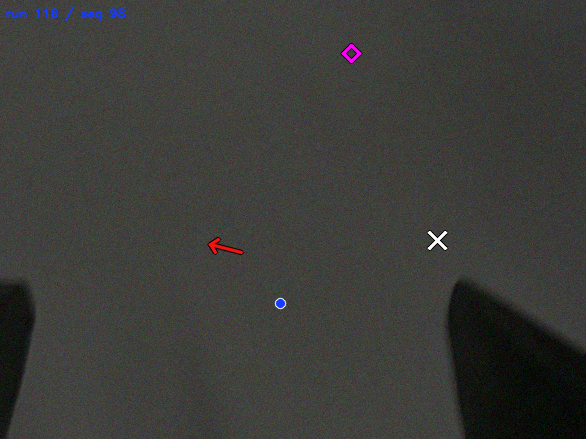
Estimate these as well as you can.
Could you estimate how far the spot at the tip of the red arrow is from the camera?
0.348 meters.

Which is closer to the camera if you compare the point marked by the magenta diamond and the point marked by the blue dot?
The point marked by the blue dot.

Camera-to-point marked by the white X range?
0.361 meters.

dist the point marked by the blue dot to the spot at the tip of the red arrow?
0.041 meters.

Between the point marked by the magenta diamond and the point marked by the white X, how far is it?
0.109 meters.

